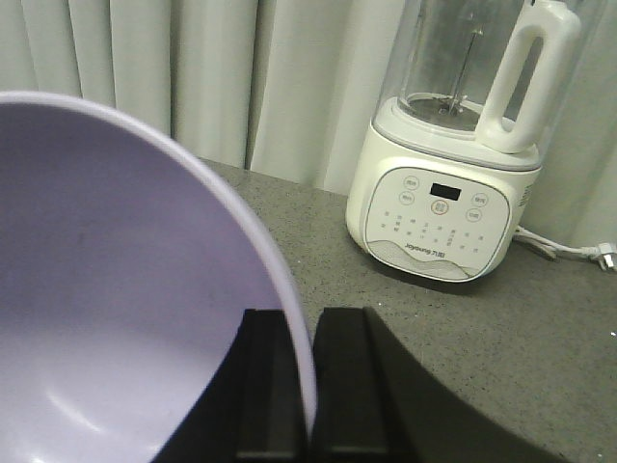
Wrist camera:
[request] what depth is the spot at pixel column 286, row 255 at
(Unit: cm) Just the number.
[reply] 59.1
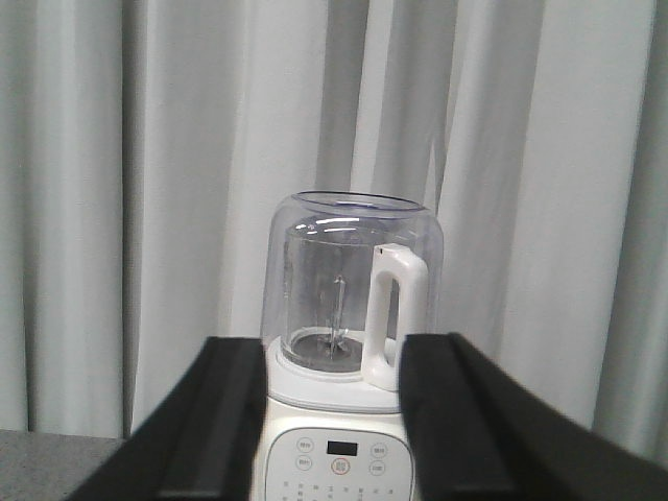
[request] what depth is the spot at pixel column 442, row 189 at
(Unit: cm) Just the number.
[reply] 67.4
